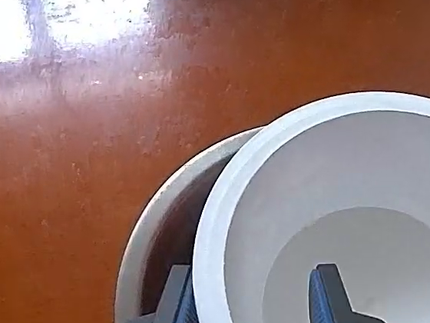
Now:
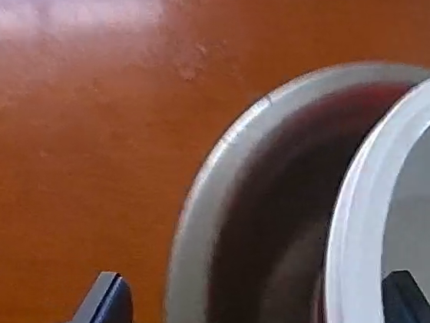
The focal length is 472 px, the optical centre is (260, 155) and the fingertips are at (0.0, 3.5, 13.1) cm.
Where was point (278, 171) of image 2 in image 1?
[193, 216]
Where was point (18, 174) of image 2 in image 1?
[27, 240]
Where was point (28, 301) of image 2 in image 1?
out of view
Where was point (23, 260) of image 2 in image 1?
[36, 301]
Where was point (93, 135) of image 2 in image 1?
[78, 205]
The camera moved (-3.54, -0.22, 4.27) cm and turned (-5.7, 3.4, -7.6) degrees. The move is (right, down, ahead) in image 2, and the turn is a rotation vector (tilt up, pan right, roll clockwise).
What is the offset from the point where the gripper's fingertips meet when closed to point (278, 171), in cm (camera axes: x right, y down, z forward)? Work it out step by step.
Match in image 1: (193, 216)
Lens distortion: small
With the camera's turn undone = (193, 216) rotated by (5.7, -3.4, 7.6) degrees = (160, 158)
Parallax in x = 160 - 278 = -118 px
Pixels from centre = 160 - 260 = -100 px
Depth = (focal length * move right - pixels from centre * move ahead) / parallax = (472 * (-3.54) - (-100) * 4.27) / (-118) = (-1670.88 - (-427)) / (-118) = -1243.88 / (-118) = 10.5 cm
Right of the camera = (x - centre x) * depth / focal length = (278 - 260) * 10.5 / 472 = 0.4 cm
Down from the camera = (y - centre y) * depth / focal length = (171 - 155) * 10.5 / 472 = 0.4 cm
From the fingertips = (right, down, depth) - fingertips = (0.4, 0.4, 10.5) - (0.0, 3.5, 13.1) = (0.4, -3.1, -2.6) cm
Between the fingers? no
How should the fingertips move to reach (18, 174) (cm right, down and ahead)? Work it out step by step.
Match in image 1: (27, 240)
Lens distortion: too large to triangulate
Estimated depth: about 13.3 cm
Right of the camera: about -7.5 cm
Down from the camera: about 0.6 cm
From the fingertips = (right, down, depth) - fingertips = (-7.5, 0.6, 13.3) - (0.0, 3.5, 13.1) = (-7.5, -2.9, 0.2) cm
Between the fingers? no
